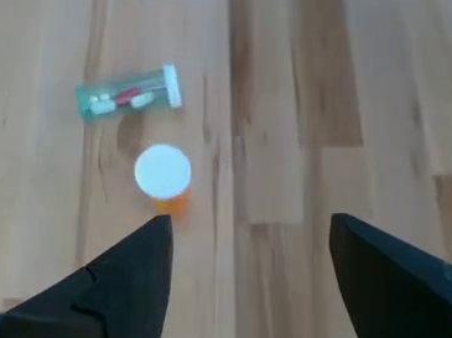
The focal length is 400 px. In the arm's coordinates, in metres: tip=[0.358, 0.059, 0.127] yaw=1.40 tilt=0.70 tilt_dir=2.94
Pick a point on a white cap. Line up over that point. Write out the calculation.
White cap: at (165, 176)
Spot straight below the gripper: (230, 270)
Gap right in the image ≈ -0.034 m
Gap up in the image ≈ 0.038 m
Image right, in the arm's axes = (cos(yaw), sin(yaw)) = (cos(1.40), sin(1.40)) = (0.170, 0.985)
Image up, in the arm's axes = (-sin(yaw), cos(yaw)) = (-0.985, 0.170)
Move = gap right × image right + gap up × image up = -0.034 × (0.170, 0.985) + 0.038 × (-0.985, 0.170) = (-0.043, -0.027) m
New position = tip + move = (0.358, 0.059) + (-0.043, -0.027) = (0.315, 0.032) m
Distance to move = √((-0.043)² + (-0.027)²) = 0.051 m
Lined up before moving (within 0.02 m)? 0.051 ≥ 0.02, so no
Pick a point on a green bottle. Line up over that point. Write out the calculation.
Green bottle: at (129, 95)
Spot straight below the gripper: (230, 270)
Gap right in the image ≈ -0.066 m
Gap up in the image ≈ 0.107 m
Image right, in the arm's axes = (cos(yaw), sin(yaw)) = (cos(1.40), sin(1.40)) = (0.170, 0.985)
Image up, in the arm's axes = (-sin(yaw), cos(yaw)) = (-0.985, 0.170)
Move = gap right × image right + gap up × image up = -0.066 × (0.170, 0.985) + 0.107 × (-0.985, 0.170) = (-0.117, -0.047) m
New position = tip + move = (0.358, 0.059) + (-0.117, -0.047) = (0.241, 0.012) m
Distance to move = √((-0.117)² + (-0.047)²) = 0.126 m
Lined up before moving (within 0.02 m)? 0.126 ≥ 0.02, so no
